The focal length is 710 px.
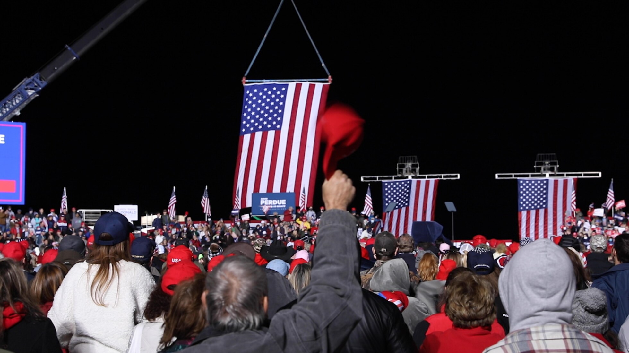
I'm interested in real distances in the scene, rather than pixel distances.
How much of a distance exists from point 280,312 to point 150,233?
2374 cm

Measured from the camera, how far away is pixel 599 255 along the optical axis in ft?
20.5

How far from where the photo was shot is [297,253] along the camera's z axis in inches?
255

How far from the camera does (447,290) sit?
11.7 feet

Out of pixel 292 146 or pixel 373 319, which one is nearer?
pixel 373 319

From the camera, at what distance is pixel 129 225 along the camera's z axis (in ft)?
12.6

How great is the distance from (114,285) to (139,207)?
40.1 m

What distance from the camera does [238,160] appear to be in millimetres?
21438

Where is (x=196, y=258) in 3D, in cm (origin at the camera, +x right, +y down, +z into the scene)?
(-193, 135, 1173)

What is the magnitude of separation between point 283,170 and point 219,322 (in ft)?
61.3

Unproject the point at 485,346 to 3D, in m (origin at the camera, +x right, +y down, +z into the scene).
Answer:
(0.79, 0.78, 3.29)

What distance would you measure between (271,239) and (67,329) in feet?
66.1

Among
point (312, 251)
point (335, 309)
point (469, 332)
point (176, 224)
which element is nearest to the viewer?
point (335, 309)

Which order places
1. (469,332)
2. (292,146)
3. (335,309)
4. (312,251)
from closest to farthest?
1. (335,309)
2. (469,332)
3. (312,251)
4. (292,146)

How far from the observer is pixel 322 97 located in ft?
66.8

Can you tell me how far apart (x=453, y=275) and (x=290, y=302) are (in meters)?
1.84

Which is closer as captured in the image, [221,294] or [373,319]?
[221,294]

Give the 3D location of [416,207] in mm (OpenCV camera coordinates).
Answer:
(3700, 1136, 25906)

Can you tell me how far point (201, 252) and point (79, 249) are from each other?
7.44 m

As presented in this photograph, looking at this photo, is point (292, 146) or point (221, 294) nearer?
point (221, 294)

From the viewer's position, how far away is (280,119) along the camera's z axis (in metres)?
20.4

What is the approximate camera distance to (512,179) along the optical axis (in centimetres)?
3684

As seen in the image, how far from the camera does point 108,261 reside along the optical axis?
12.0 ft
